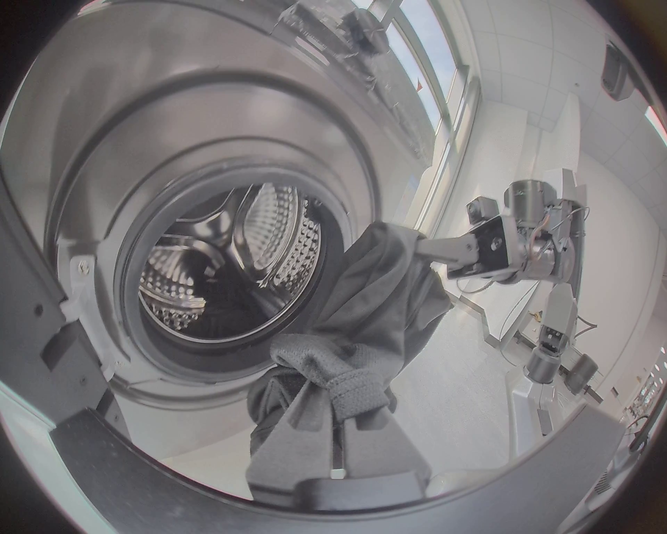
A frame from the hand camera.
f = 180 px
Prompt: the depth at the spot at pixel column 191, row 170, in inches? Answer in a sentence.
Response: The spot at pixel column 191, row 170 lies at roughly 4.0 in from the camera.

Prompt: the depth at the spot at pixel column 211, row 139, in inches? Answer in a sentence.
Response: The spot at pixel column 211, row 139 lies at roughly 3.9 in from the camera.

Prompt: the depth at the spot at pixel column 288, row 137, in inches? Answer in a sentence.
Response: The spot at pixel column 288, row 137 lies at roughly 5.5 in from the camera.

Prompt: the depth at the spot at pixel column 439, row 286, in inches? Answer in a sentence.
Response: The spot at pixel column 439, row 286 lies at roughly 6.3 in from the camera.

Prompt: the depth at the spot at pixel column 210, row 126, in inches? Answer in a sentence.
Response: The spot at pixel column 210, row 126 lies at roughly 3.7 in from the camera.

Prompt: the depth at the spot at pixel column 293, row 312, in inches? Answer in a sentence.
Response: The spot at pixel column 293, row 312 lies at roughly 14.8 in from the camera.

